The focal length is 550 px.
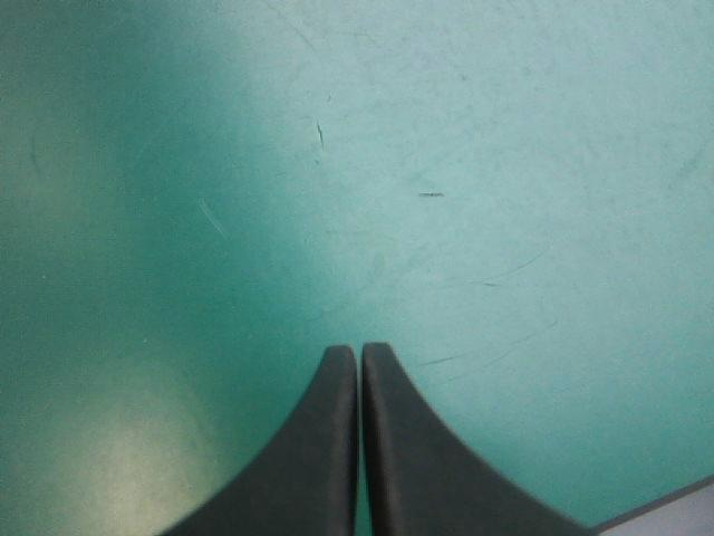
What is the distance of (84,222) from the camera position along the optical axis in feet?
0.689

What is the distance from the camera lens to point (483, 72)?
0.720ft

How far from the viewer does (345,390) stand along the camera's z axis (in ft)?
0.311

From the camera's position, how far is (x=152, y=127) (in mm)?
218

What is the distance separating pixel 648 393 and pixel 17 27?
280 millimetres

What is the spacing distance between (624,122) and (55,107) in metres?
0.222

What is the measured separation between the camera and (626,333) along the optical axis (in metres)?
0.196

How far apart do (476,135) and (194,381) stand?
0.139 m

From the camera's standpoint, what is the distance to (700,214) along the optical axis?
0.204 m

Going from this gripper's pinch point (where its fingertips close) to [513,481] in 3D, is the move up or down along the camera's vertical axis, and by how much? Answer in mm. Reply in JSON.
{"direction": "down", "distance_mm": 49}

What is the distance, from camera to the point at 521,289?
0.200 metres

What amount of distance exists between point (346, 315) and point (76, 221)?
0.108 metres

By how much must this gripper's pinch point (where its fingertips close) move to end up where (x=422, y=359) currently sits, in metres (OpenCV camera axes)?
(0.023, 0.010, 0.076)

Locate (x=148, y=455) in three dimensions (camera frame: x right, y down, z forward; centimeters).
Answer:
(-7.0, 7.4, 19.1)

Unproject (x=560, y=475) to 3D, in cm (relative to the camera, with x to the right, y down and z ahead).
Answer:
(7.0, 7.8, 18.6)

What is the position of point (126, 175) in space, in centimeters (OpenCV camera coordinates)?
(-8.7, -2.5, 21.4)

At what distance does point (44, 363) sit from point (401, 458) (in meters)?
0.171

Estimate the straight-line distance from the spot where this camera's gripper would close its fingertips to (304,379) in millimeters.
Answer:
80

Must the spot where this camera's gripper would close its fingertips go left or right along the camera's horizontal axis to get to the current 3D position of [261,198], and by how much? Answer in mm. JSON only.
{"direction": "left", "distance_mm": 36}

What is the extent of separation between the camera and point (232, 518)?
6.1 centimetres

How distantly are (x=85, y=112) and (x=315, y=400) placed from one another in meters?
0.180

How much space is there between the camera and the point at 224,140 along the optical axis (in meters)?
0.216
